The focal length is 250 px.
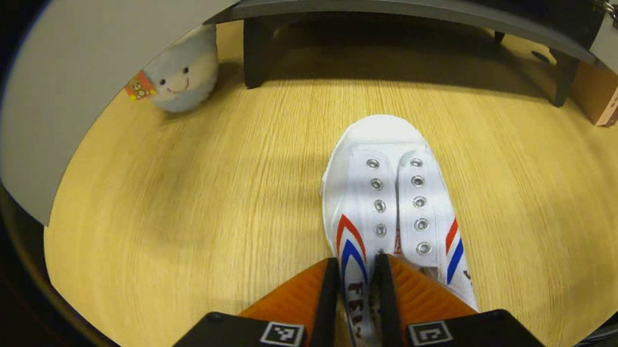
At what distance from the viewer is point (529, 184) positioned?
0.175m

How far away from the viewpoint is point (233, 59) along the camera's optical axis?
356 mm

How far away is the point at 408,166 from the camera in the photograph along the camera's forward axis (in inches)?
6.46

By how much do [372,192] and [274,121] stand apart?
0.514ft

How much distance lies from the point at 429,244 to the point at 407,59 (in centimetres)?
30.8

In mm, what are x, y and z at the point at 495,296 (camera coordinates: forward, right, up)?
(132, 145, -126)

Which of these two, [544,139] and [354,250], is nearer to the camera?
[354,250]

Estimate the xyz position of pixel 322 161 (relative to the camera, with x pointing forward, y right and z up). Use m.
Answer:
(0.227, 0.012, 0.012)

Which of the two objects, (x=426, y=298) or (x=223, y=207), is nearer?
(x=426, y=298)

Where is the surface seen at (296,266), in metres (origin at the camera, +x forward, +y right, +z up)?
(0.180, -0.013, -0.084)

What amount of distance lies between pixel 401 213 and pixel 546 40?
304 millimetres

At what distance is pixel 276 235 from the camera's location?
0.642ft

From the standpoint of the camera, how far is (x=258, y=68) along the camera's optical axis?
0.284 metres

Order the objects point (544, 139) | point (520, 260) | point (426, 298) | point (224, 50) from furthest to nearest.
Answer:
1. point (224, 50)
2. point (544, 139)
3. point (520, 260)
4. point (426, 298)

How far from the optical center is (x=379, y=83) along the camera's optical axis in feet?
0.913

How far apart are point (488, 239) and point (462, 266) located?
0.062 m

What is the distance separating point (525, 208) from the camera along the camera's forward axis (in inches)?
6.45

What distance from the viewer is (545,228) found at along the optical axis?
14.7 cm

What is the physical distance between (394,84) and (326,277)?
0.871 feet

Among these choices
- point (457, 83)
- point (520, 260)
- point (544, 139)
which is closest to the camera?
point (520, 260)

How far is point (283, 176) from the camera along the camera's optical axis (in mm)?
225

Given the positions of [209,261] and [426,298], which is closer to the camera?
[426,298]

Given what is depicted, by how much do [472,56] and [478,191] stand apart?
0.995ft
